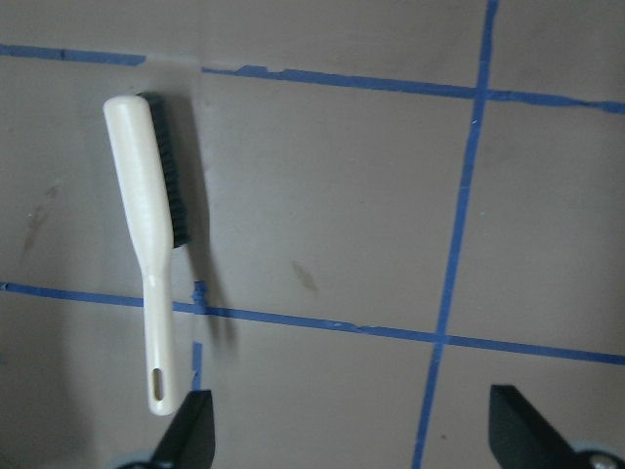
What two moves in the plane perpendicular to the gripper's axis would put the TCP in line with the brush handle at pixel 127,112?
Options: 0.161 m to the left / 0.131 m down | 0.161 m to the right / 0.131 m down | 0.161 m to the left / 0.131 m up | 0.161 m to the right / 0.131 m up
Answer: 0.161 m to the left / 0.131 m up
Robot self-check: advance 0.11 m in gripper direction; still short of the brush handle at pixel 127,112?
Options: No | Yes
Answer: Yes
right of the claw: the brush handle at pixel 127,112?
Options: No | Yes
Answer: No
